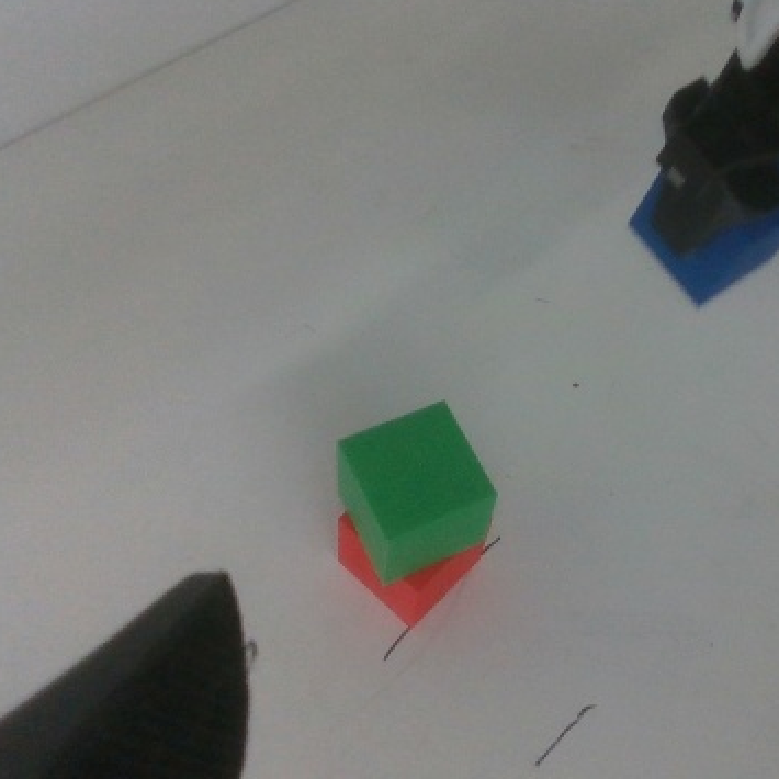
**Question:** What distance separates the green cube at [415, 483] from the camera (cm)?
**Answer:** roughly 40.7 cm

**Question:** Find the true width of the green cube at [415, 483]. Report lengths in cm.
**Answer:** roughly 6.1 cm

